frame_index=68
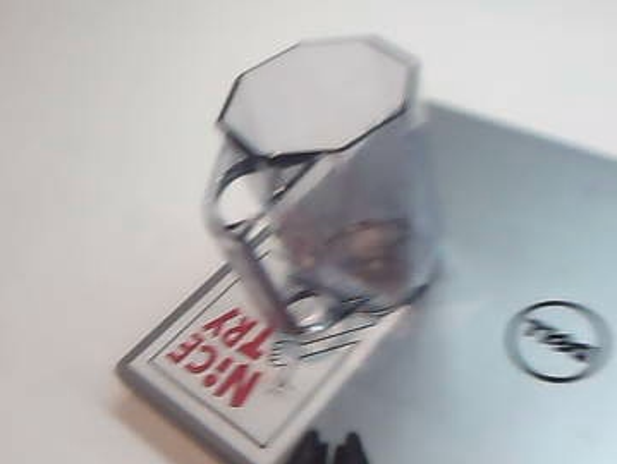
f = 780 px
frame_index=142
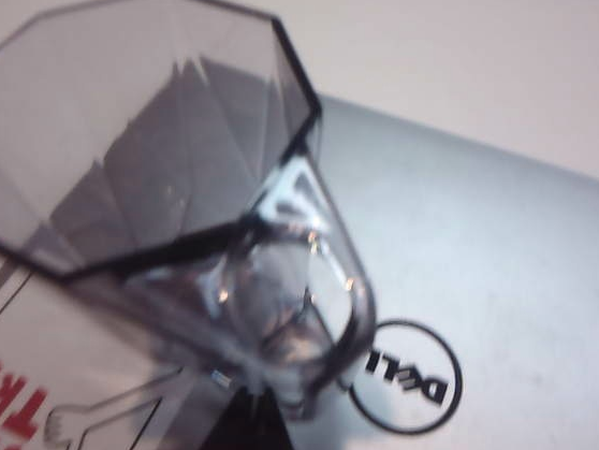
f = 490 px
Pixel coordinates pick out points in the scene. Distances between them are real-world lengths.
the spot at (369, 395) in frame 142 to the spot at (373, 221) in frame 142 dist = 0.069 m
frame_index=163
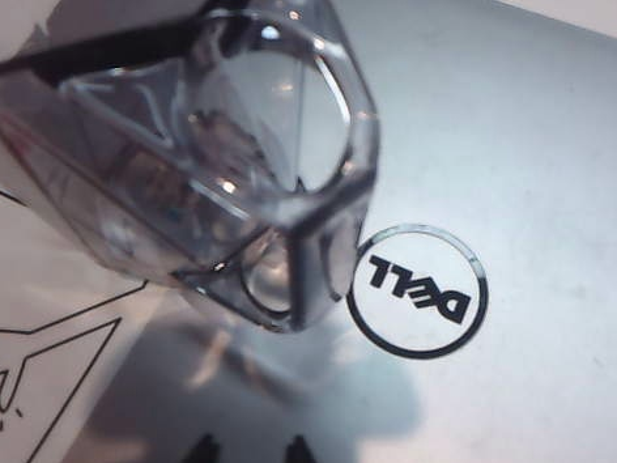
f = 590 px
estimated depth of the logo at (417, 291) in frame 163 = 0.170 m
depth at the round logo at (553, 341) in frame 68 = 0.320 m
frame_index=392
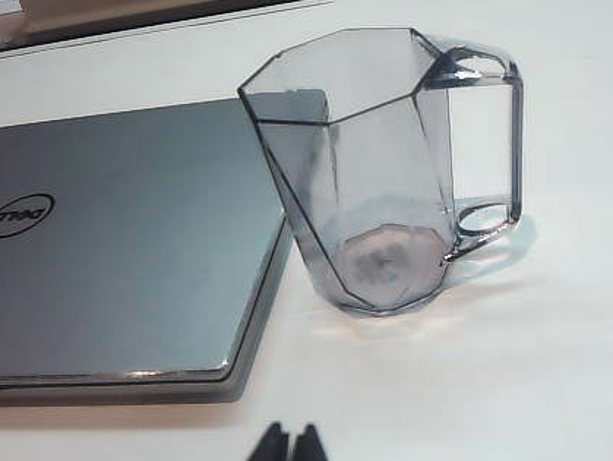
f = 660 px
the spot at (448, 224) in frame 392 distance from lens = 0.277 m
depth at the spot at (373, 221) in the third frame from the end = 0.203 m
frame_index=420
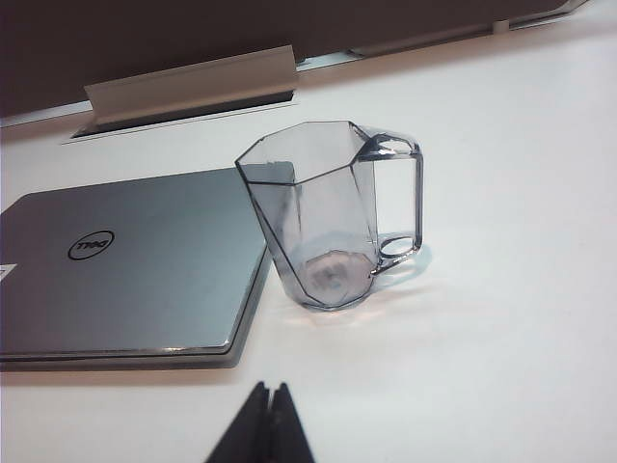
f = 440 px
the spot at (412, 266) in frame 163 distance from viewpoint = 0.173 m
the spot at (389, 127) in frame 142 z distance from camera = 0.229 m
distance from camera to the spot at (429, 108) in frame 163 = 0.197 m
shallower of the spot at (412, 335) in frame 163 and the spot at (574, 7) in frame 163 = The spot at (412, 335) in frame 163
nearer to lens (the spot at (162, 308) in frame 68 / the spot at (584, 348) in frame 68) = The spot at (584, 348) in frame 68
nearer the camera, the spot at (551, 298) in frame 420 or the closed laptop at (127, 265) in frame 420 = The spot at (551, 298) in frame 420
